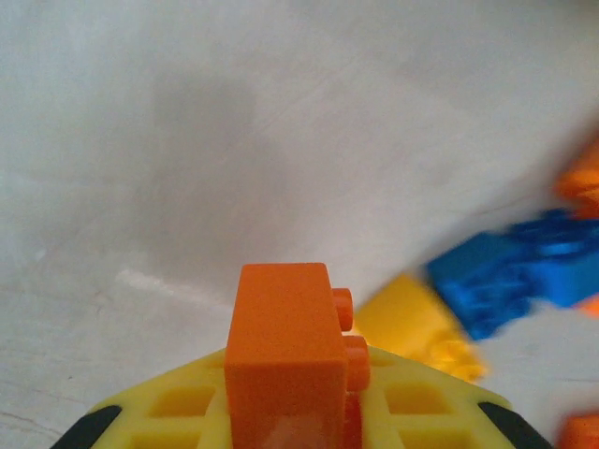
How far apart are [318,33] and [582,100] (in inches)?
4.36

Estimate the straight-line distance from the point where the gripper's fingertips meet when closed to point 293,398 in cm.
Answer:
4.1

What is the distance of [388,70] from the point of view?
0.124m

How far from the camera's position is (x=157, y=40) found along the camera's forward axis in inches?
4.22

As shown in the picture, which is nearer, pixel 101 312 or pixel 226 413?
pixel 226 413

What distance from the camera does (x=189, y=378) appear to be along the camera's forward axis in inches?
2.83

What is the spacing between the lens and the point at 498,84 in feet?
0.441

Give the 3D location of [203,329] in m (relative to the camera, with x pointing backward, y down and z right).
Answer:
(-0.136, 0.039, -0.034)

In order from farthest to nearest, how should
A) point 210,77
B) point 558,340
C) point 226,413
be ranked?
1. point 558,340
2. point 210,77
3. point 226,413

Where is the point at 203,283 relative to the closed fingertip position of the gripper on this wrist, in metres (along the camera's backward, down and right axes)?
(-0.038, -0.014, -0.033)

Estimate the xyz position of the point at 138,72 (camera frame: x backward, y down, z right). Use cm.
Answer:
(-10.8, -4.6, -4.6)

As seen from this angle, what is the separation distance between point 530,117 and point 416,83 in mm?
51

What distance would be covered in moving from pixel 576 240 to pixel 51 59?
0.179 metres

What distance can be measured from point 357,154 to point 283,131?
2.8 centimetres

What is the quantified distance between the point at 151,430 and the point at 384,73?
120 mm

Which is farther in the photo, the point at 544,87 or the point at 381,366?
the point at 544,87

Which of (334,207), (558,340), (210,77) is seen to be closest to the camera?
(210,77)

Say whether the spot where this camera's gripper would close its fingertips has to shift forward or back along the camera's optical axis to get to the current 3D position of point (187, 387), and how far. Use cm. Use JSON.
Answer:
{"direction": "back", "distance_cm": 2.5}

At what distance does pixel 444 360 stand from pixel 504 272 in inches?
1.58

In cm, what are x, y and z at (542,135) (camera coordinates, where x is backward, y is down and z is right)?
(-14.5, -3.6, 9.9)

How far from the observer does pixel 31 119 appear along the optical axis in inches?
4.16

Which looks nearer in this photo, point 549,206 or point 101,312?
point 101,312

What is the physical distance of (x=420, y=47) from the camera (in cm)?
12.5

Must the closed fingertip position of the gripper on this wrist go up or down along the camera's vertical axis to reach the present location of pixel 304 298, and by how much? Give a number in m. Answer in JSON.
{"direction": "up", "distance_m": 0.022}

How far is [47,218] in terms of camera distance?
0.114 metres

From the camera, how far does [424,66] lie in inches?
4.99

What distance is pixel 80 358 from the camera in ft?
0.423
